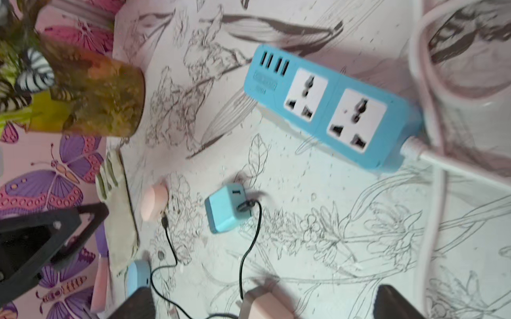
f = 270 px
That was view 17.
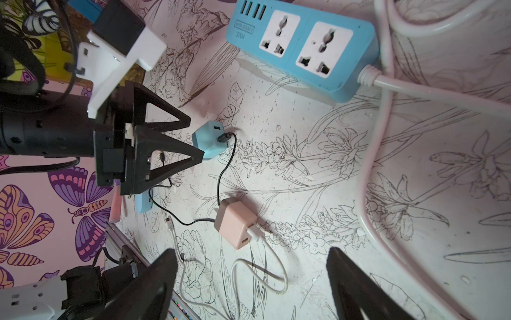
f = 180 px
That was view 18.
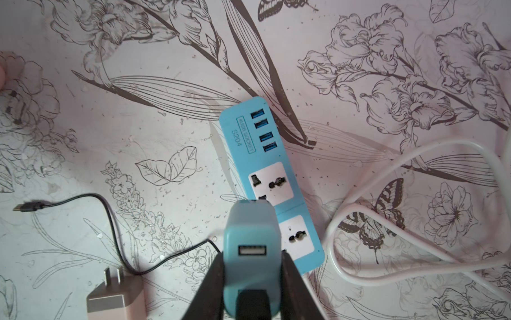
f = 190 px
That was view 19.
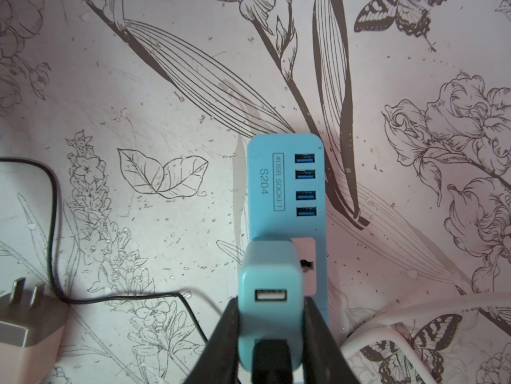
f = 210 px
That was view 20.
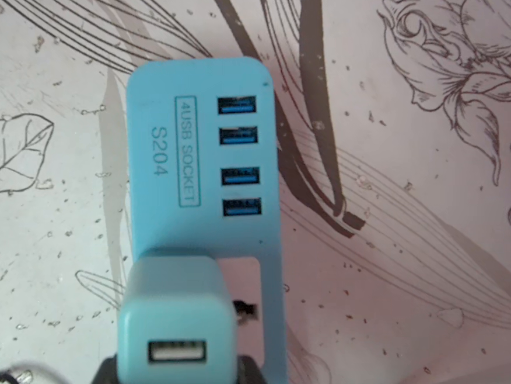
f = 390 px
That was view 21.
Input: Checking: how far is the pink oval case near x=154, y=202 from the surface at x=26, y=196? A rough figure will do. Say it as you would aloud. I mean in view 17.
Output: Forty-five centimetres.
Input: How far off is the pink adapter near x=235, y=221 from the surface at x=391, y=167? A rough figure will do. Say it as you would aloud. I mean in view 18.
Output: Sixteen centimetres.
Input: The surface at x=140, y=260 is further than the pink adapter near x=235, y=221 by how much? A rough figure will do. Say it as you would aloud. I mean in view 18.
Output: Twenty-four centimetres.
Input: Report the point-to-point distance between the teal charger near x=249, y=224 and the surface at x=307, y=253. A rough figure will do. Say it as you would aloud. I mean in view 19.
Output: Twelve centimetres.
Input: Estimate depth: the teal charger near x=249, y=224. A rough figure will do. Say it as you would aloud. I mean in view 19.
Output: Nine centimetres.
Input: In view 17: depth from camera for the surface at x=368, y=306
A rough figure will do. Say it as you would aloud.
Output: Twenty centimetres.
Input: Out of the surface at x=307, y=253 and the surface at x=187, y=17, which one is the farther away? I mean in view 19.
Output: The surface at x=187, y=17.
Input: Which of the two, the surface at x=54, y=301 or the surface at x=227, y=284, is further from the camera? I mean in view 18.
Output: The surface at x=54, y=301.
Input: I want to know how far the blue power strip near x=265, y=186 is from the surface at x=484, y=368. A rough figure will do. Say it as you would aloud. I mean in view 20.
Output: Twenty-two centimetres.
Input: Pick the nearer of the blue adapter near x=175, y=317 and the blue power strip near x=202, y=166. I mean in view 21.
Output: The blue adapter.
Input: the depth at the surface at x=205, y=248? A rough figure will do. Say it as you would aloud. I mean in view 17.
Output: Thirty-five centimetres.
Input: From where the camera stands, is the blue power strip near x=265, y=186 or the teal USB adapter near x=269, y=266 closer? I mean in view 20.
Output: The teal USB adapter.
